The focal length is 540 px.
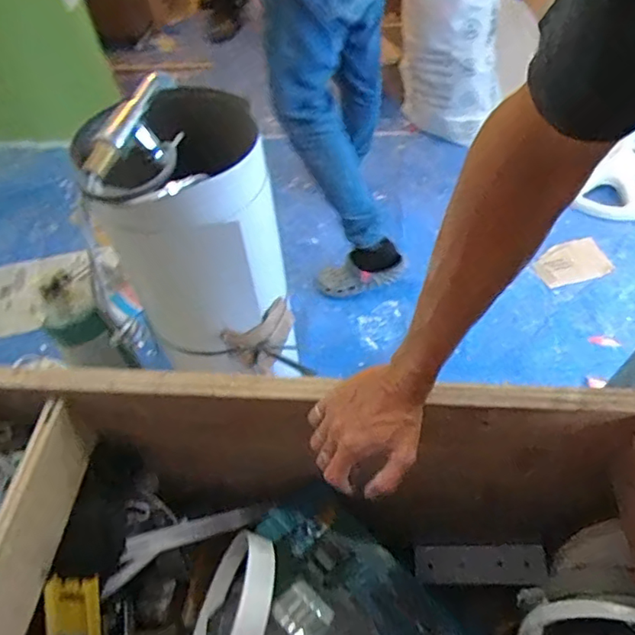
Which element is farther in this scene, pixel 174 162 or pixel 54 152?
pixel 54 152

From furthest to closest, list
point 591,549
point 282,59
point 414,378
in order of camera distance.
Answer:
point 282,59 > point 591,549 > point 414,378

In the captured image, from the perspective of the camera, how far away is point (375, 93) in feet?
5.305

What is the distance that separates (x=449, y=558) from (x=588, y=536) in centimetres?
17.0

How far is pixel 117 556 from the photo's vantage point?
27.85 inches

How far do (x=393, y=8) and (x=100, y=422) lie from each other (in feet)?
7.331

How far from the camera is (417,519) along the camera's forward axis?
2.317 ft

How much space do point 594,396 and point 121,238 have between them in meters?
0.780

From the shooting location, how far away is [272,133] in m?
2.061

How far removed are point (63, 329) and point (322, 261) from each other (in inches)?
31.42

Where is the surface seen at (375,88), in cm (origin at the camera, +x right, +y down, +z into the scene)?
(17.2, -67.5, 159.8)

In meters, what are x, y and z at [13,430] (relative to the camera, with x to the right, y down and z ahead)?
(-0.377, 0.141, 0.671)

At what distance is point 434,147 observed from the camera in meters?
1.958

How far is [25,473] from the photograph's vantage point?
57.1cm

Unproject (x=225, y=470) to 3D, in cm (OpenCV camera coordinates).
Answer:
(-13.2, 22.0, 77.8)

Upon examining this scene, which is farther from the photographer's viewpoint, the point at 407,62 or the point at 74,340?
the point at 407,62

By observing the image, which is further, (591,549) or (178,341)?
(178,341)

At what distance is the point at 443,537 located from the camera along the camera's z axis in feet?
2.282

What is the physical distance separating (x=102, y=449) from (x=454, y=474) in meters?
0.464

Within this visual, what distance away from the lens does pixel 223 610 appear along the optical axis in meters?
0.626

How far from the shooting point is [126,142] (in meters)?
0.840

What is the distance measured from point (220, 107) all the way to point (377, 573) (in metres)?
0.823

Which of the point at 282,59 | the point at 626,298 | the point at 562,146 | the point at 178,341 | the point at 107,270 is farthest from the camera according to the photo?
the point at 107,270
